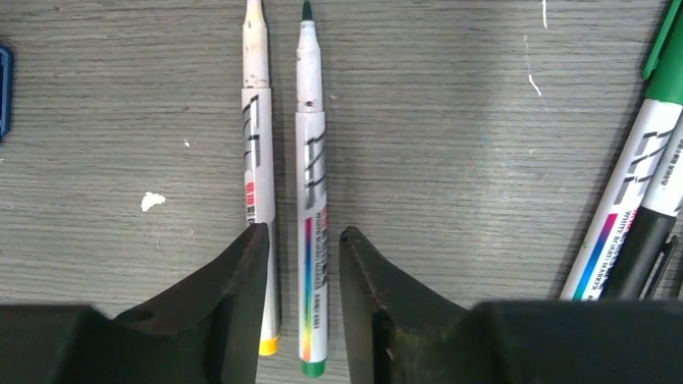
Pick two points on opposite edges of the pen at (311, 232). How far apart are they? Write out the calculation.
True size ≈ 13.1 cm
Endpoints: (308, 0), (314, 376)
Size in pixels = √((314 - 308)² + (376 - 0)²) = 376 px
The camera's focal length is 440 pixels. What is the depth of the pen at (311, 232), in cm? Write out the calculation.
Depth = focal length · true size / size in pixels = 440 · 13.1 / 376 = 15.3 cm
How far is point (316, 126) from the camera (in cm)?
14.4
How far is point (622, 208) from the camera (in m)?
0.140
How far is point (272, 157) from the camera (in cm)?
15.5
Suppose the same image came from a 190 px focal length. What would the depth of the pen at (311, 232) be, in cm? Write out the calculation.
Depth = focal length · true size / size in pixels = 190 · 13.1 / 376 = 6.6 cm
